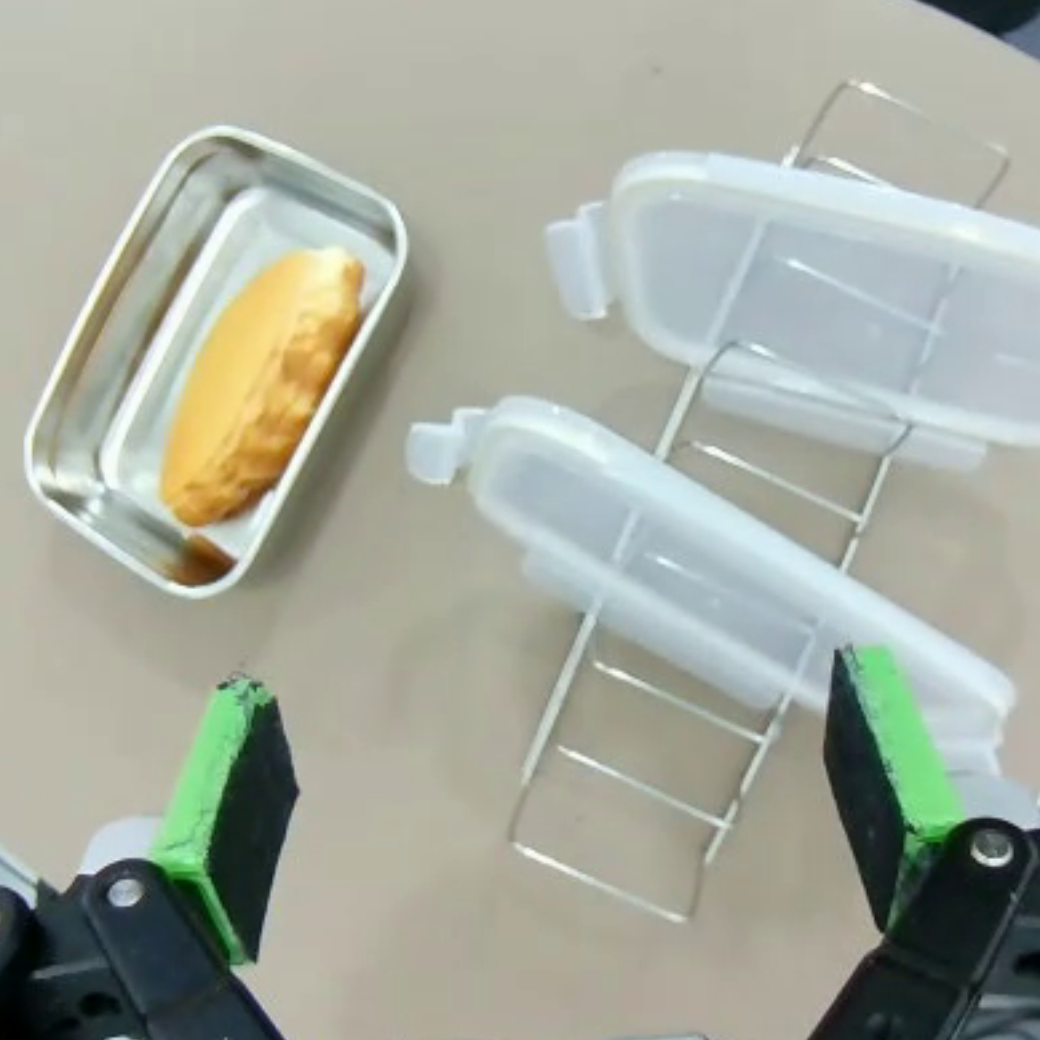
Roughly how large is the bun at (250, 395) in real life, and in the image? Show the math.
Real span ≈ 14.1 cm
Edge pixels: (182, 522), (331, 247)
Span in pixels = √((331 - 182)² + (522 - 247)²) = 313 px
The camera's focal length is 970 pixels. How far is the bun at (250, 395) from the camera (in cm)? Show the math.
Depth = focal length · real span / span in pixels = 970 · 14.1 / 313 = 43.7 cm
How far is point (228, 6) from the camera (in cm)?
49.9
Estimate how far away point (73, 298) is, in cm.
47.8
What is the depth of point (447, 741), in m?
0.415
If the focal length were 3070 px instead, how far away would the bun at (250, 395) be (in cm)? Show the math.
Depth = focal length · real span / span in pixels = 3070 · 14.1 / 313 = 138.3 cm
